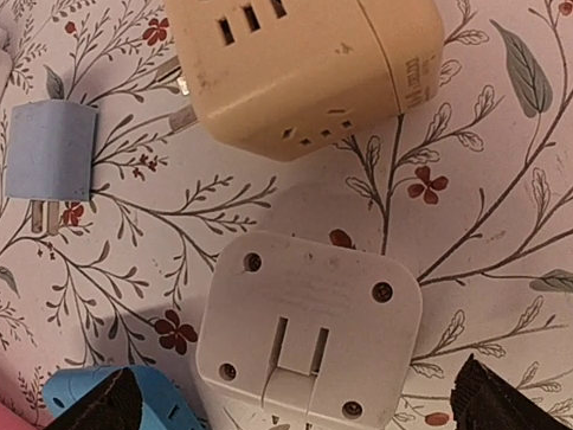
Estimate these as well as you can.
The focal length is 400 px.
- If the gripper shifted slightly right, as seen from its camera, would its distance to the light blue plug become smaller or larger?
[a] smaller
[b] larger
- b
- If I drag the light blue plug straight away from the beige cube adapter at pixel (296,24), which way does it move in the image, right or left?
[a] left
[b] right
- a
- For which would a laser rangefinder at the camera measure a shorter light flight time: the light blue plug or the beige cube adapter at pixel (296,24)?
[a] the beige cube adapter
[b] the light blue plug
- a
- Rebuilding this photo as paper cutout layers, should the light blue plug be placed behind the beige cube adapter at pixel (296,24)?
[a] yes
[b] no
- a
